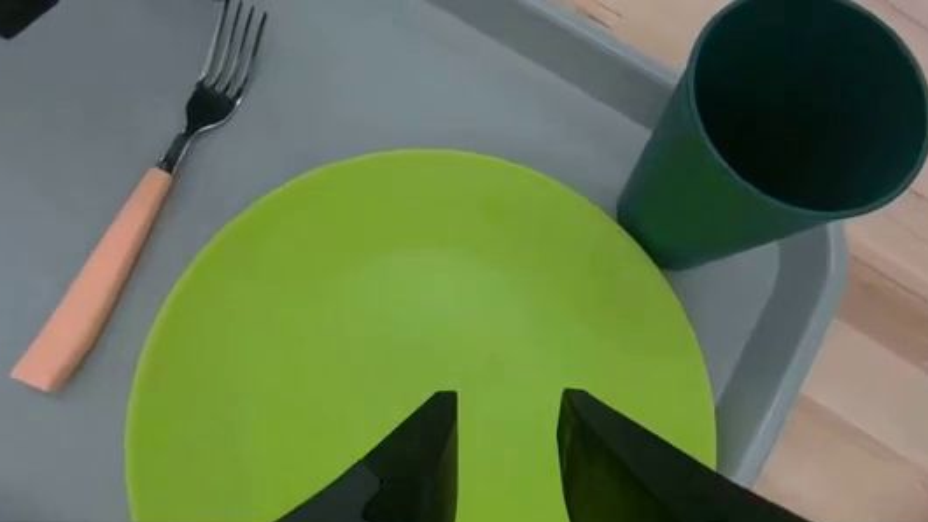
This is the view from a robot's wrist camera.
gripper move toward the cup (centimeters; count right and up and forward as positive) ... 12, 4, 14
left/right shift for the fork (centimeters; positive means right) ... -18
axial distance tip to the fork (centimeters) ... 13
